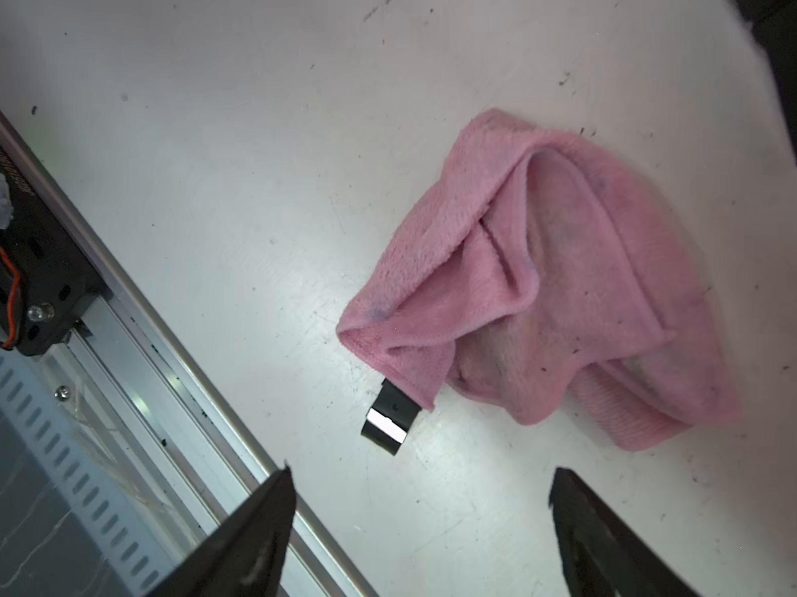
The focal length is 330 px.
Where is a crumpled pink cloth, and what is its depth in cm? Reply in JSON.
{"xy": [533, 279], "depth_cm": 13.5}
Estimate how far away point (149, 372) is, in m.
0.218
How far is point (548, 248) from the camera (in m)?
0.139
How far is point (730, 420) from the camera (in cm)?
16.5
